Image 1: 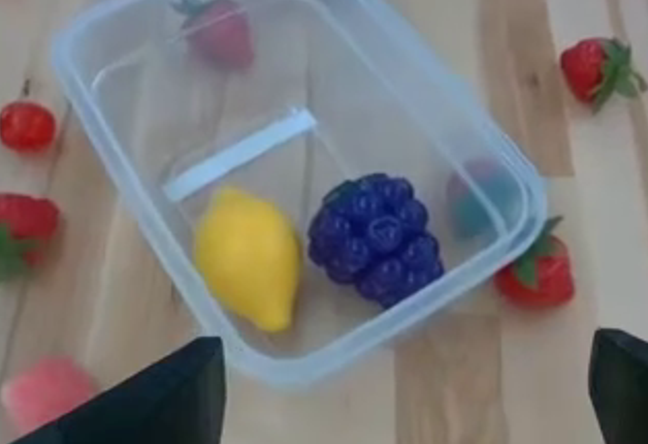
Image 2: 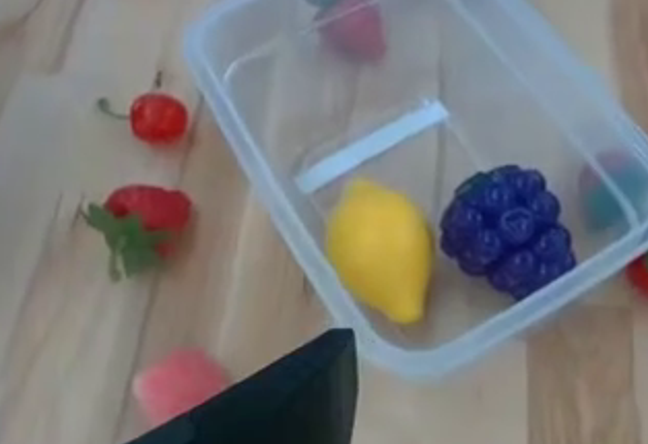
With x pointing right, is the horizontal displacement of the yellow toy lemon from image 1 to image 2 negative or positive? positive
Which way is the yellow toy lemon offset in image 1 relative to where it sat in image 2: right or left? left
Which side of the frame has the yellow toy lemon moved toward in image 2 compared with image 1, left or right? right
